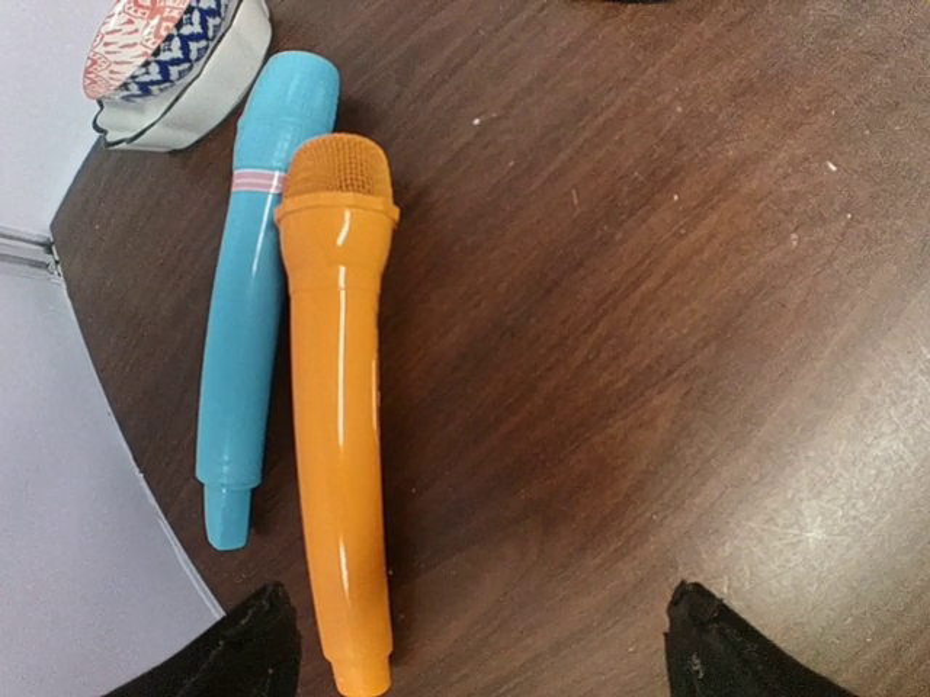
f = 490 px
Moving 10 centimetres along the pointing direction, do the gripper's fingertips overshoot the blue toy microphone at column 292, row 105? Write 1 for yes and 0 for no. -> 0
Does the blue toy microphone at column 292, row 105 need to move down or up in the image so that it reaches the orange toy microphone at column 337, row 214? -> down
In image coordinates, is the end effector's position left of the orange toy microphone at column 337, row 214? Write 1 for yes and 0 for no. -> 0
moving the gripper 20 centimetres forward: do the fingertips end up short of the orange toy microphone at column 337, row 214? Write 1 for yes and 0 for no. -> 0
